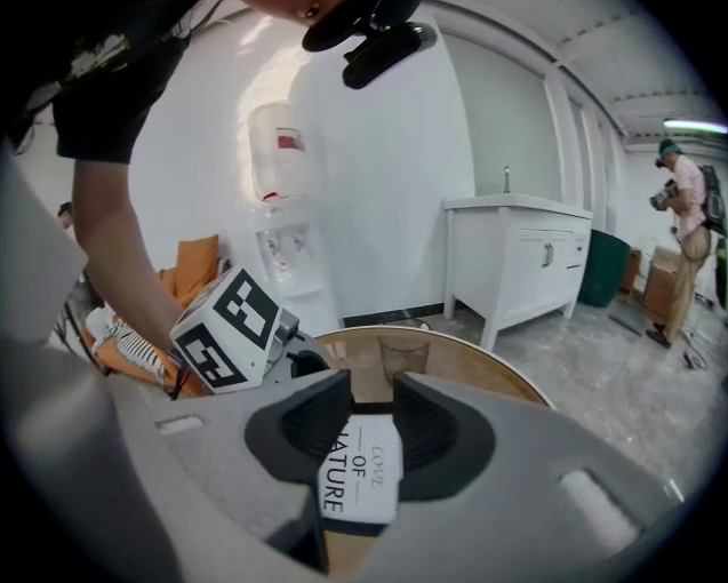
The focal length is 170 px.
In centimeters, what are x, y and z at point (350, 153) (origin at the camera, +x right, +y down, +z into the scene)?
(-8.1, -76.2, 80.1)

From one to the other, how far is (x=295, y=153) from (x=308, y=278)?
0.566 m

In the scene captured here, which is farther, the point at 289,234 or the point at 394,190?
the point at 394,190

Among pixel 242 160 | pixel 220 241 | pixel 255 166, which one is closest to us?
pixel 255 166

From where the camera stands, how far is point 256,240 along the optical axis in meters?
0.649

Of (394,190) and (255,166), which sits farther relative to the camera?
(394,190)

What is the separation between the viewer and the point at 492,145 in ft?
2.969

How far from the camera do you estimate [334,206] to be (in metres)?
0.912

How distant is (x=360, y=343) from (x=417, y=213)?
2.847 ft

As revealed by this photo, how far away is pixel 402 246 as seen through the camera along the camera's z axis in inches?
40.61

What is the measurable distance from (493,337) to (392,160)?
1.126 m

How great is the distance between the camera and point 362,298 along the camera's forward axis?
116.2cm

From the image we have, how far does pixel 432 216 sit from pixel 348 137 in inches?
26.68

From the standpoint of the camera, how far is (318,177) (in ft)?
2.631

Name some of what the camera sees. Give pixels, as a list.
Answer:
- water dispenser [280, 170]

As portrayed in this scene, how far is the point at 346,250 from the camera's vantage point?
40.19 inches

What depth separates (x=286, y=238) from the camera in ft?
2.222

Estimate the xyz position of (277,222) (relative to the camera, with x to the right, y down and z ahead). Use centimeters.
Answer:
(-35.6, -28.0, 63.5)
